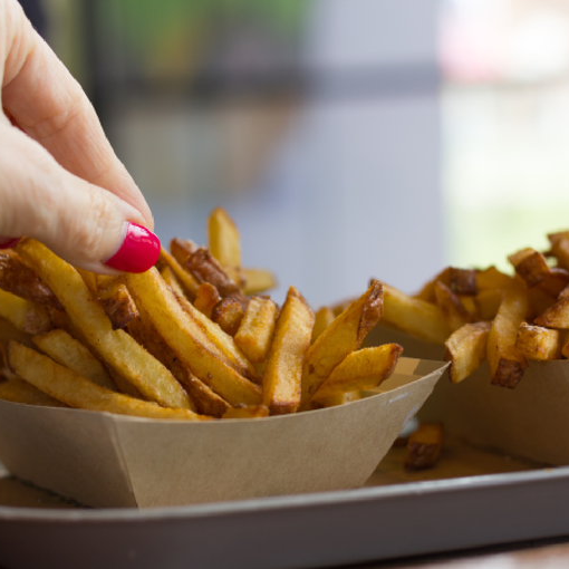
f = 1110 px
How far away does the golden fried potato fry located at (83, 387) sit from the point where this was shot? 344 mm
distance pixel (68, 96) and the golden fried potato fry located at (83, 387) 106 mm
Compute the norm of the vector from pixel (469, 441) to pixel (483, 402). 22 mm
